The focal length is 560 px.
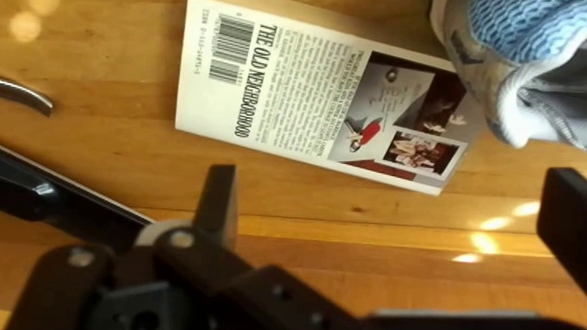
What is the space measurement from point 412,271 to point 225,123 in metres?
0.20

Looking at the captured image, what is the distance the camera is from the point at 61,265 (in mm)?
105

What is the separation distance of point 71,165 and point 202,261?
355 millimetres

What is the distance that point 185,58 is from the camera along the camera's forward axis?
0.32 meters

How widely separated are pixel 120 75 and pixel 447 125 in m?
0.20

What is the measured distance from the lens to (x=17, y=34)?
340 mm

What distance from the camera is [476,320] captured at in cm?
9.8

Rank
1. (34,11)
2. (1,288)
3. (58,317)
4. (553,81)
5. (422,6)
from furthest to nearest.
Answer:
(1,288), (34,11), (422,6), (553,81), (58,317)

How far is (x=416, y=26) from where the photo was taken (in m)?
0.30

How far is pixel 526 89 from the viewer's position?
0.23 metres

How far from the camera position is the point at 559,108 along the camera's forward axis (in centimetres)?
24.4

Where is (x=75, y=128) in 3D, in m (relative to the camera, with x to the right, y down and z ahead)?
(-0.156, -0.027, 0.398)

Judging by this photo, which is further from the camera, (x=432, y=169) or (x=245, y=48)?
(x=432, y=169)

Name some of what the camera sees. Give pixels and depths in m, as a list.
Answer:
- paperback book [314,85]: 0.319 m

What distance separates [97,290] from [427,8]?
0.24 m

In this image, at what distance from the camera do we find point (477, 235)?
428 millimetres

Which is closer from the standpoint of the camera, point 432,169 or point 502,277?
point 432,169

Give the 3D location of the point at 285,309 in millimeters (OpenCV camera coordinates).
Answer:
(-1, 22, 89)
